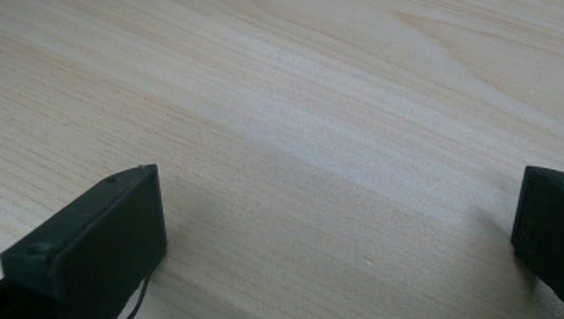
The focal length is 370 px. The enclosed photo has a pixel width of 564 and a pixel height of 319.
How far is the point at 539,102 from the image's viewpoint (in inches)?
4.50

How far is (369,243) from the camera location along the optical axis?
99 millimetres

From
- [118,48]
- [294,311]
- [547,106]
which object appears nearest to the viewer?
[294,311]

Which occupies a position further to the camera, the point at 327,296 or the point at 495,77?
the point at 495,77

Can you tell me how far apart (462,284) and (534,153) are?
0.156 ft

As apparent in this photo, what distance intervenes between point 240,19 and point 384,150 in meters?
0.073

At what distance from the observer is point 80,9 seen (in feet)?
0.473

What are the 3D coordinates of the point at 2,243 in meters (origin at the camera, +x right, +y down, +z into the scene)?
(-0.076, 0.023, 0.105)

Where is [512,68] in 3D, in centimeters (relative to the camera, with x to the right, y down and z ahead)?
(7.9, -3.1, 12.1)

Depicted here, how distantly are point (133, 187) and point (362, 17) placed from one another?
104mm

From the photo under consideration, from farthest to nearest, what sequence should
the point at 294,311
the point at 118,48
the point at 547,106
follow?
the point at 118,48 → the point at 547,106 → the point at 294,311

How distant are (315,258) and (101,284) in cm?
5.3

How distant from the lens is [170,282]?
98 millimetres

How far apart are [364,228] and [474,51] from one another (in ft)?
0.251

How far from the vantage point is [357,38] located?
0.130 metres

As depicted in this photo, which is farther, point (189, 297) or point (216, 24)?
point (216, 24)

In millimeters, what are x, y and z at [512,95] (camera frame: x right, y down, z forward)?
(76, -21, 116)

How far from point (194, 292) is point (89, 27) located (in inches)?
4.14

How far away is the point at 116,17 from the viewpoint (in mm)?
141

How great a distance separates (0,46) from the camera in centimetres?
13.7

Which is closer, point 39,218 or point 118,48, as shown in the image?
point 39,218

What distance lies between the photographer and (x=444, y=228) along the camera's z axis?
0.325 feet

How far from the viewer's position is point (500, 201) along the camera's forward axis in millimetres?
101
